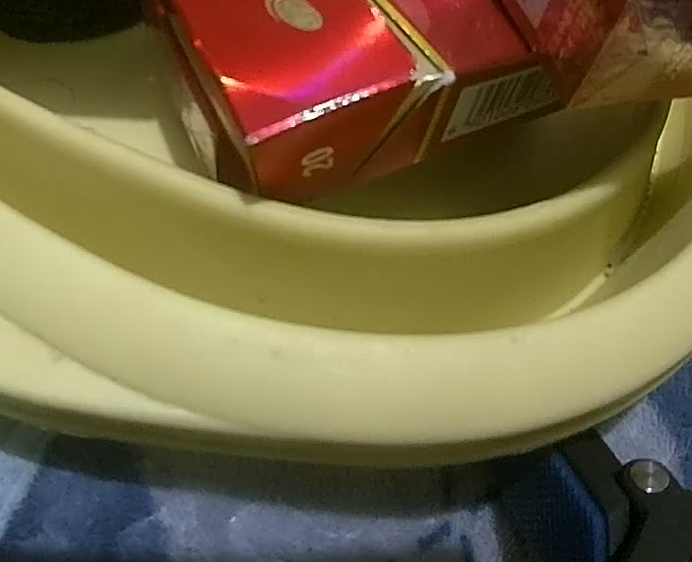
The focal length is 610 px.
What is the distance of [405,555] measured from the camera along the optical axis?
0.095 metres

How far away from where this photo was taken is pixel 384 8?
7.7 cm

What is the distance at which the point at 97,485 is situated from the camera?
3.44 inches

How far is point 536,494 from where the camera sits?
0.295 feet

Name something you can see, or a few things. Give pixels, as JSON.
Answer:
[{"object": "yellow basin", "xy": [275, 313]}]

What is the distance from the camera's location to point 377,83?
72mm

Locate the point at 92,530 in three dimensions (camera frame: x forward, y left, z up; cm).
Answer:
(8.4, 3.7, -4.1)

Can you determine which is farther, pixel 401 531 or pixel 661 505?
pixel 401 531

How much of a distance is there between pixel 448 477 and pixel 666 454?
0.050 m

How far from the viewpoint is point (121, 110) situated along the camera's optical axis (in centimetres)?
10.1

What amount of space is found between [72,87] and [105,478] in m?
0.071

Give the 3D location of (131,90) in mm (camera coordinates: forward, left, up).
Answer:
(103, 39, 35)

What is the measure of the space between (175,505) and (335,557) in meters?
0.027

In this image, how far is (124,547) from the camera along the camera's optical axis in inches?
3.33

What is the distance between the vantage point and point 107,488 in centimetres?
8.8
